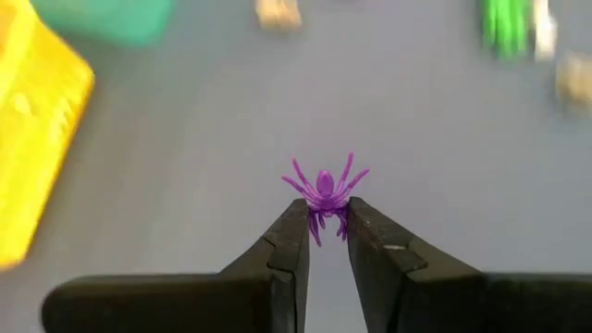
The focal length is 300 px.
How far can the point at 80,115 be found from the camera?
189 mm

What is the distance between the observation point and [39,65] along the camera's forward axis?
147mm

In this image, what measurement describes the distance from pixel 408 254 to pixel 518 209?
0.13 meters

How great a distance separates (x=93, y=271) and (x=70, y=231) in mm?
29

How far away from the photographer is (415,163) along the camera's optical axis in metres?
0.16

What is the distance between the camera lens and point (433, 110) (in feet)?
0.54

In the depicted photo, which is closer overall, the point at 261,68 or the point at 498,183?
the point at 498,183

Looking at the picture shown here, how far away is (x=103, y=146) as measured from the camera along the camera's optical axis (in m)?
0.19

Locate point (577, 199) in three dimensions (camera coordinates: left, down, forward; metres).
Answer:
(-0.143, 0.017, 0.151)

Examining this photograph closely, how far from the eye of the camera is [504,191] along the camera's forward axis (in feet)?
0.51

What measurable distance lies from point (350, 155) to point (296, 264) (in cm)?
11.1

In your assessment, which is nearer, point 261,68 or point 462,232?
point 462,232

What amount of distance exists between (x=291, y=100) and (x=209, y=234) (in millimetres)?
91

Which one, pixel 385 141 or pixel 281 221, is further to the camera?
pixel 385 141

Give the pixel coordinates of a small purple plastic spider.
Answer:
[323,189]

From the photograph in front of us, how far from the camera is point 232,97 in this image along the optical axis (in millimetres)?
181

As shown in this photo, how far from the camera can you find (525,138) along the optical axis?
0.16 metres

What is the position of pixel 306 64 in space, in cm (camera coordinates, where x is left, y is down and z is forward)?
(-0.7, -6.0, 17.8)
